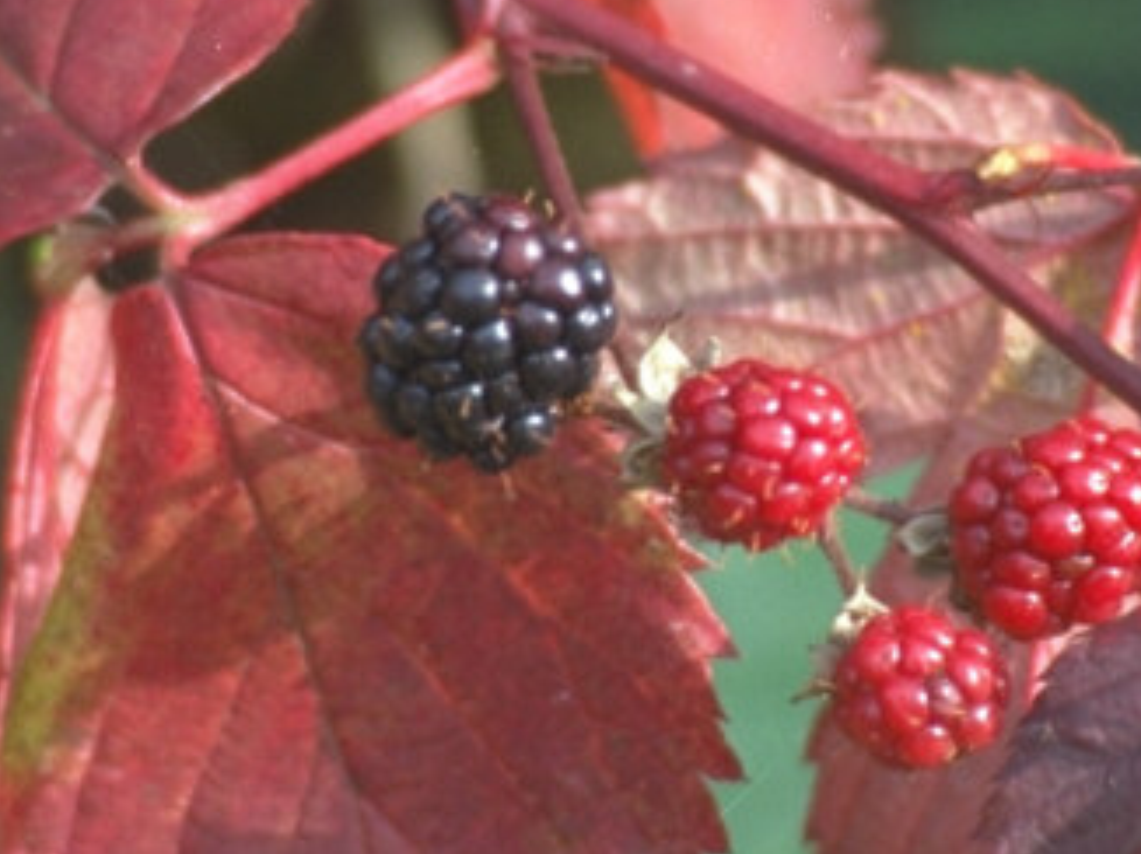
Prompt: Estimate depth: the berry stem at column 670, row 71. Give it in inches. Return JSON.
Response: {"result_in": 9.2}

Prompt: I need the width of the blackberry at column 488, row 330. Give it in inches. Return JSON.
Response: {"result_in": 0.5}

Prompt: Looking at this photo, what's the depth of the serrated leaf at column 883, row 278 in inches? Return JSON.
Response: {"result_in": 9.6}

